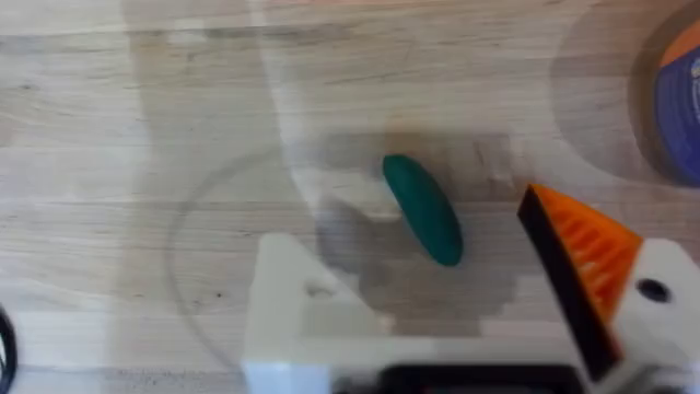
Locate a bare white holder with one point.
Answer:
(290,301)

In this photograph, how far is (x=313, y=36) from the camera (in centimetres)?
33.3

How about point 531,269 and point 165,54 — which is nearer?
point 531,269

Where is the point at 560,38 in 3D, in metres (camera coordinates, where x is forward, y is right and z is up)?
(0.316, 0.169, 0.129)

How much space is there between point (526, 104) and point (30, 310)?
0.441 metres

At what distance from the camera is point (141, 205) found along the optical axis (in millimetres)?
333

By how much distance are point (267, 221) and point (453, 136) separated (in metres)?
0.164

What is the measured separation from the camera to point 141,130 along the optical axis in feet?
1.111

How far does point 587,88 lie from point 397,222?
0.595 feet

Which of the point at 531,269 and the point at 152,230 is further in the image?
the point at 152,230

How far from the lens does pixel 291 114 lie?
329 mm

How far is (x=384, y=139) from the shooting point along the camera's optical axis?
321 mm

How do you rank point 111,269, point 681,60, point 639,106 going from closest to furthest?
point 681,60
point 639,106
point 111,269

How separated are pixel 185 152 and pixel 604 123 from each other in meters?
0.335

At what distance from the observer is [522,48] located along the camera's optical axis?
1.042 ft

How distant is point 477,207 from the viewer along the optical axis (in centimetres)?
31.0

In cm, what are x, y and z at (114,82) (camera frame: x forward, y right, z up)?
(34.5, -20.1, 10.2)

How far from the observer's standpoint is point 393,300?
1.018 feet
